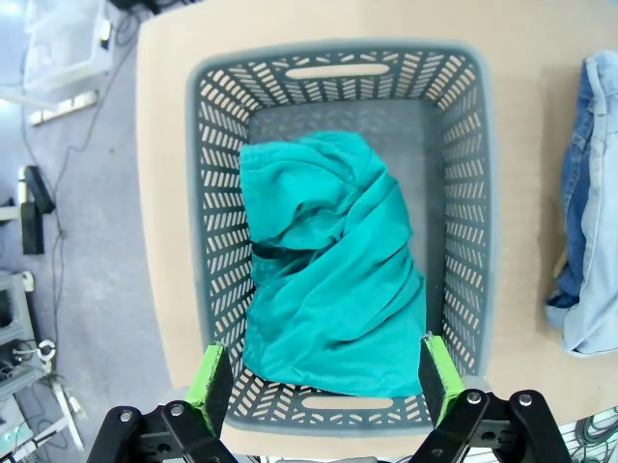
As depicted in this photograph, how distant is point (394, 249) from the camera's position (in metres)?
0.292

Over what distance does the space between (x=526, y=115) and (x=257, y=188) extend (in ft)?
0.980

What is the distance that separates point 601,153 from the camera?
8.93 inches

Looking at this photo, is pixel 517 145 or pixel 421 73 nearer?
pixel 421 73

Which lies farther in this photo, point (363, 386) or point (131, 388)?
point (131, 388)

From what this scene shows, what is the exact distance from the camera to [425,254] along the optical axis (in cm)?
35.0

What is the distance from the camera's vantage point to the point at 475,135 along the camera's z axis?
237 mm

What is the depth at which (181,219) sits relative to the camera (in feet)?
1.266

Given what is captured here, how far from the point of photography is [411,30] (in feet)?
1.071

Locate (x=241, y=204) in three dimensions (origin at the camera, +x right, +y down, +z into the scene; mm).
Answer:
(-63, -27, 333)

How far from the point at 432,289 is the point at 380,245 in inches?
4.28

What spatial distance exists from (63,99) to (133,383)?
4.542ft

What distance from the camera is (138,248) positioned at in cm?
131.0

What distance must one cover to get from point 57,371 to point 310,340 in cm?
194.8

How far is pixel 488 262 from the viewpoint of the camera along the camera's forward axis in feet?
0.749

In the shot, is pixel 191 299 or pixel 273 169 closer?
pixel 273 169

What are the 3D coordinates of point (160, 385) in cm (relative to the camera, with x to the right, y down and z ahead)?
(-65.7, 68.1, 137.9)

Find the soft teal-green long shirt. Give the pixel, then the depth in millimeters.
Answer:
(333, 280), 278 millimeters
